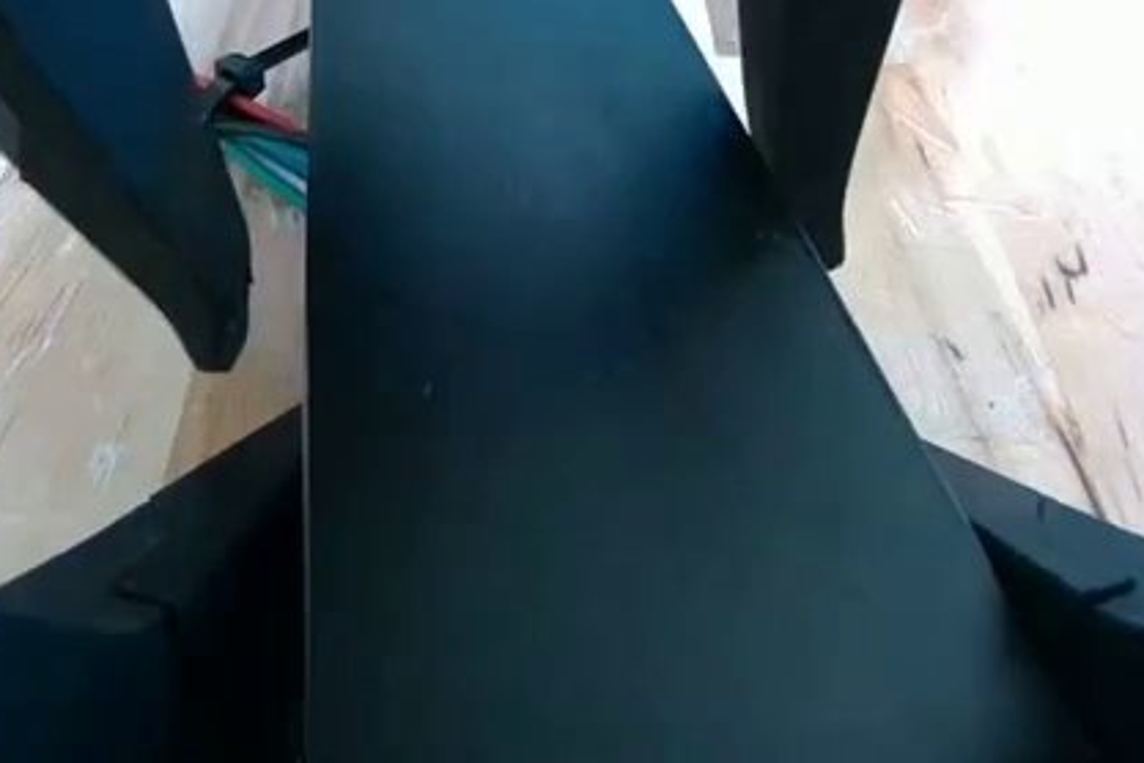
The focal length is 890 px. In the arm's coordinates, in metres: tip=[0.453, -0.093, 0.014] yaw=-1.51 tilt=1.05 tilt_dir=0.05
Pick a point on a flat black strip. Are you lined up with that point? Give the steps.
Flat black strip: at (544, 327)
Where the gripper would land if lowered straight down: (577, 434)
Offset right in the picture ≈ -0.006 m
Offset up in the picture ≈ -0.007 m, ignoring height (the point only appears above the landing spot because of the viewpoint)
Picture right, in the arm's axes = (cos(yaw), sin(yaw)) = (cos(-1.51), sin(-1.51)) = (0.061, -0.998)
Picture up, in the arm's axes = (-sin(yaw), cos(yaw)) = (0.998, 0.061)
Move = offset right * picture right + offset up * picture up = -0.006 * (0.061, -0.998) + (-0.007) * (0.998, 0.061) = (-0.007, 0.006) m
Target = tip + move = (0.453, -0.093) + (-0.007, 0.006) = (0.446, -0.087) m
Length of the move = sqrt((-0.007)^2 + 0.006^2) = 0.009 m
Lined up (within 0.02 m)? 0.009 < 0.02, so yes
